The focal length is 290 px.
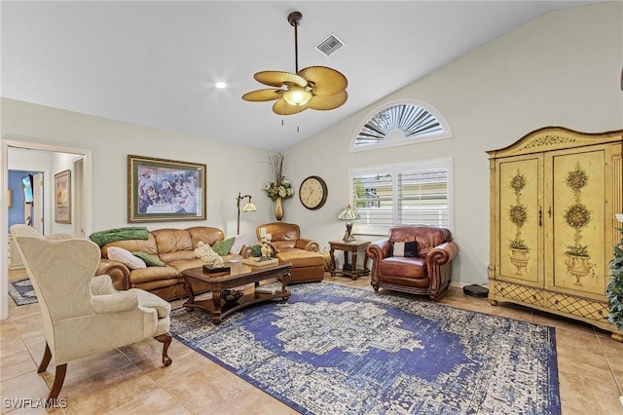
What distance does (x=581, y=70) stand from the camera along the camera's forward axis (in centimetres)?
355

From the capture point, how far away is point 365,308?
3648 millimetres

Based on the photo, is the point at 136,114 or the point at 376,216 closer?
the point at 136,114

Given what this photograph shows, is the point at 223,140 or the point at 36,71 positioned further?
the point at 223,140

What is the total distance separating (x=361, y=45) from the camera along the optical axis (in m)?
3.71

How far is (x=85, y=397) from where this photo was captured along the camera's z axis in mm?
1967

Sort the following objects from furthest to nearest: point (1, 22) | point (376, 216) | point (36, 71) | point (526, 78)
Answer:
point (376, 216), point (526, 78), point (36, 71), point (1, 22)

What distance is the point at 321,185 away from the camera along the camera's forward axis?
608cm

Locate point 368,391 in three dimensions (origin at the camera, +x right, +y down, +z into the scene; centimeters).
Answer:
(39, 126, 202)

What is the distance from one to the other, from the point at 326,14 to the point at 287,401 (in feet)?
11.7

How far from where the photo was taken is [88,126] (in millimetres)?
4141

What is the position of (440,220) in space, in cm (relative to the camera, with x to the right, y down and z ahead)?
(209, 21, 474)

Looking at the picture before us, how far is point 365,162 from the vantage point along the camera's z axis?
18.1ft

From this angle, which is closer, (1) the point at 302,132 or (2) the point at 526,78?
(2) the point at 526,78

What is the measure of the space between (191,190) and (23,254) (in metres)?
3.59

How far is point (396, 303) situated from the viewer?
383cm

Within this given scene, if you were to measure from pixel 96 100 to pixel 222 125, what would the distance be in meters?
1.79

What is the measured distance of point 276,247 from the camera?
18.2 ft

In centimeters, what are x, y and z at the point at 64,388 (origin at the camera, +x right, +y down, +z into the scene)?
(-174, 127, 207)

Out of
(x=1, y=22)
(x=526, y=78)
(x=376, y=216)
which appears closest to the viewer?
(x=1, y=22)

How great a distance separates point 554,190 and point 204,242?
495 centimetres

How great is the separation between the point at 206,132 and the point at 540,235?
5158 mm

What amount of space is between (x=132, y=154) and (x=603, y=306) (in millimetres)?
6174
